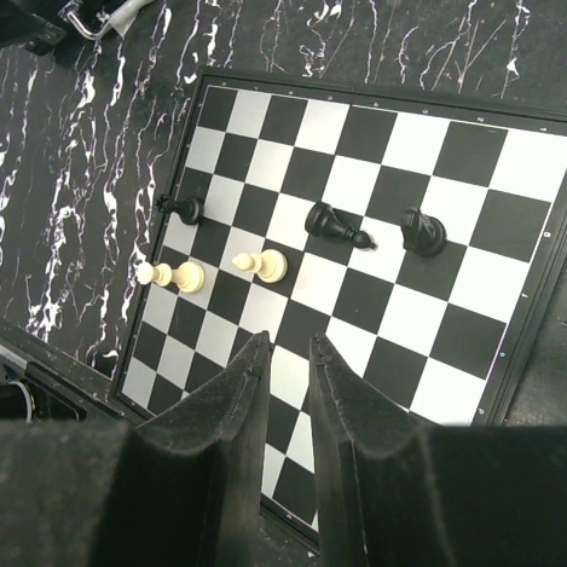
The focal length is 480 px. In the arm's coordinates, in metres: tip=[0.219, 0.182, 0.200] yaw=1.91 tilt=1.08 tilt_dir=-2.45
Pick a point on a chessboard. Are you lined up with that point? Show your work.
Chessboard: pixel (439, 330)
Going straight down, the gripper lands at: (438, 339)
Gap right in the image ≈ 0.001 m
Gap up in the image ≈ 0.006 m
Image right, in the arm's axes = (cos(yaw), sin(yaw)) = (cos(1.91), sin(1.91)) = (-0.333, 0.943)
Image up, in the arm's axes = (-sin(yaw), cos(yaw)) = (-0.943, -0.333)
Move = gap right × image right + gap up × image up = 0.001 × (-0.333, 0.943) + 0.006 × (-0.943, -0.333) = (-0.006, -0.001) m
Goal = tip + move = (0.219, 0.182) + (-0.006, -0.001) = (0.213, 0.181) m
Distance to move = √((-0.006)² + (-0.001)²) = 0.006 m
Lined up (within 0.02 m)? 0.006 < 0.02, so yes
